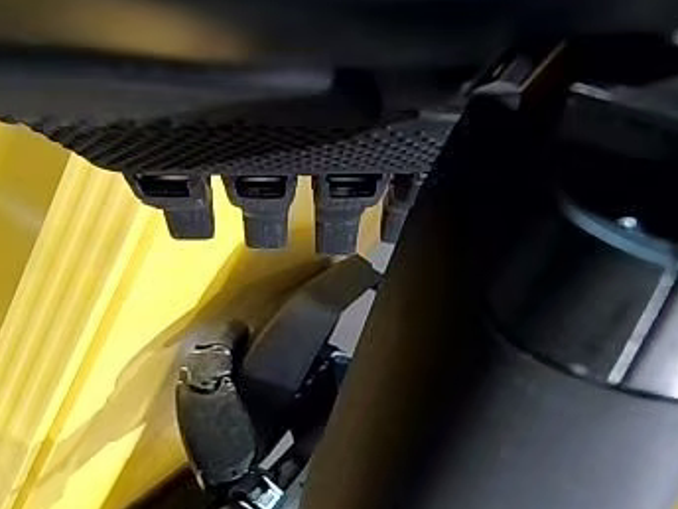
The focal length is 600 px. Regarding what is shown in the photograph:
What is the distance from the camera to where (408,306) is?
6.4cm

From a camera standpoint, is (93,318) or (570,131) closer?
(570,131)

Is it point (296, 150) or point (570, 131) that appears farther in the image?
point (296, 150)

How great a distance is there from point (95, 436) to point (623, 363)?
1.184 ft

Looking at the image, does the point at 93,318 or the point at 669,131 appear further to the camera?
the point at 93,318

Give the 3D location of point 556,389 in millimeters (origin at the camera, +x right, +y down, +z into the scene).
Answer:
(20, 13, 55)

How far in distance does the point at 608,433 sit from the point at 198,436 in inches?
12.26

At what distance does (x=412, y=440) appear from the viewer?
6.4 centimetres

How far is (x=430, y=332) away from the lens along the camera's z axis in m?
0.061

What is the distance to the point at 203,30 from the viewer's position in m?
0.051

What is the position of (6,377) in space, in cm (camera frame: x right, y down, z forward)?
(-17.4, 6.5, 30.1)

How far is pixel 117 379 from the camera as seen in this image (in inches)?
13.23

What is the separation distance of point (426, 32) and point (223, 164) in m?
0.045

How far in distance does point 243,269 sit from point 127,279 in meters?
0.111

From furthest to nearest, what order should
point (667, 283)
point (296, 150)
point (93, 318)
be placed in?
point (93, 318), point (296, 150), point (667, 283)

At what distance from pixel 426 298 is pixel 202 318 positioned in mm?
341

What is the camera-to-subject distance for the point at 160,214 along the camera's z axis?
282 mm

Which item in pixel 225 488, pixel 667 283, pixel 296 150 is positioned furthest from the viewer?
pixel 225 488

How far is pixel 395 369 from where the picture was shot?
2.57 inches

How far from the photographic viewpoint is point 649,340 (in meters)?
0.052

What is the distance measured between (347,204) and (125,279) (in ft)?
0.642

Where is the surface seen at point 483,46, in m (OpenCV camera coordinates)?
(0.012, -0.017, 0.052)

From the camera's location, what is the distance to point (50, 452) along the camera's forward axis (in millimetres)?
317
